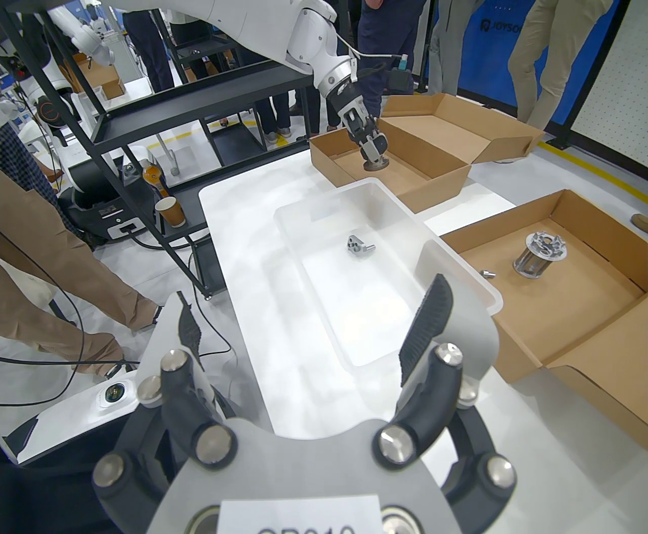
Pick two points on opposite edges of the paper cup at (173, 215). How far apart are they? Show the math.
True span ~ 11.9 cm
Opposite edges: (162, 198), (181, 226)
Span in the image = sqrt((181 - 162)**2 + (226 - 198)**2) = 34 px
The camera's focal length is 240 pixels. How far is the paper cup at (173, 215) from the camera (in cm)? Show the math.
Depth = focal length * true span / span in the image = 240 * 11.9 / 34 = 84.0 cm
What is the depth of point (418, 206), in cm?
50.5
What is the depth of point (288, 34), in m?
0.390
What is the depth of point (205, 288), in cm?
116.4
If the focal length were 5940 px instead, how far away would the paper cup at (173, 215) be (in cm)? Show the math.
Depth = focal length * true span / span in the image = 5940 * 11.9 / 34 = 2079.0 cm
